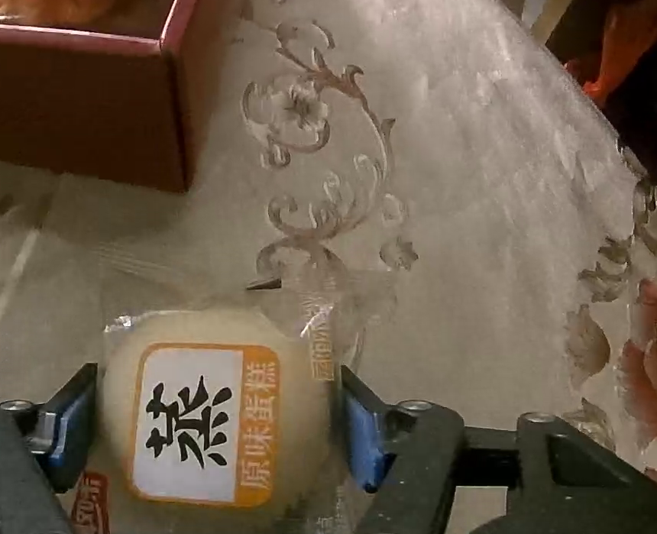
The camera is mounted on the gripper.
From the camera's viewpoint, is the surface at (x=116, y=490) closer in than the surface at (x=218, y=226)? (yes/no) Yes
Which is farther out, the surface at (x=195, y=315) or the surface at (x=313, y=211)? The surface at (x=313, y=211)
Find the distance between the steamed cake packet located at (x=212, y=421) and the camera. 11.2 centimetres
What depth would a depth sensor at the camera report for the surface at (x=255, y=490)? 11.0 centimetres
How far does the camera sit from the surface at (x=558, y=437)? 8.6 centimetres
i need the depth for the surface at (x=101, y=428) 11.4 centimetres
In the actual world, the steamed cake packet located at (x=212, y=421) is how far from the surface at (x=558, y=437)? 6.7 centimetres
